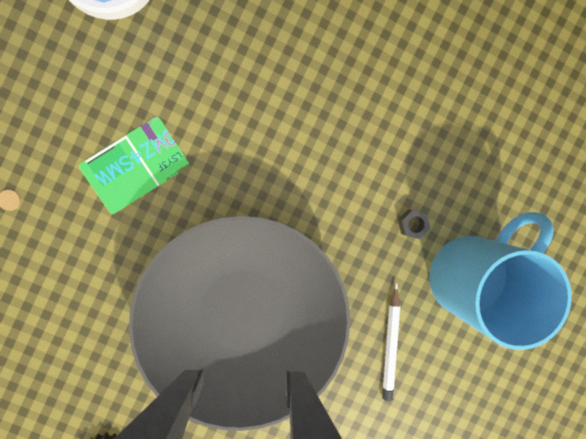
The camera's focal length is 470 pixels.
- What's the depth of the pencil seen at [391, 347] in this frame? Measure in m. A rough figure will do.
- 0.47 m
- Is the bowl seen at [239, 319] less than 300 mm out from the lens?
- No
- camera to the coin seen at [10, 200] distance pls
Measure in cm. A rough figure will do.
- 42 cm
